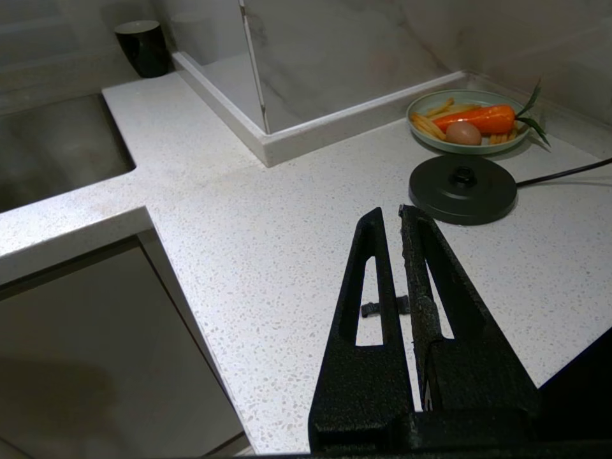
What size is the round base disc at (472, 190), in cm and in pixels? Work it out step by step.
Real span ≈ 13.9 cm
Opposite edges: (409, 187), (516, 193)
Span in the image = √((516 - 409)² + (193 - 187)²) = 107 px
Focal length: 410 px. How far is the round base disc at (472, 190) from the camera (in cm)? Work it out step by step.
Distance = focal length × real span / span in the image = 410 × 13.9 / 107 = 53.3 cm
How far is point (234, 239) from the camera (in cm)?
51.2
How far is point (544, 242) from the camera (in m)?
0.484
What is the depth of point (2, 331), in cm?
56.6
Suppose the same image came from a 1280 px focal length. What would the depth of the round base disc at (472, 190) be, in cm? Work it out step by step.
Distance = focal length × real span / span in the image = 1280 × 13.9 / 107 = 166.3 cm
